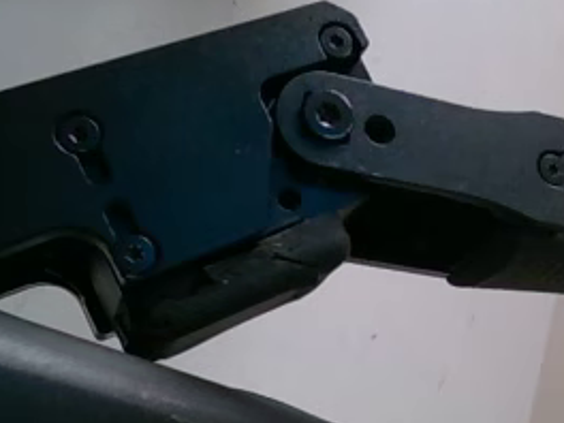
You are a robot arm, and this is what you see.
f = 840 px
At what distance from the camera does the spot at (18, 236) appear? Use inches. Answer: Approximately 3.1 in
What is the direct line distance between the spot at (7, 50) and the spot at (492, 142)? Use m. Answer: Approximately 0.159 m
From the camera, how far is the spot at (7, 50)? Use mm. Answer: Approximately 218 mm
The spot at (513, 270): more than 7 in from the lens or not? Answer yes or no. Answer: No
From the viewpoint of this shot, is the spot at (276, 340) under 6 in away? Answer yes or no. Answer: No
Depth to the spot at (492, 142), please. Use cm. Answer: Approximately 9.0 cm
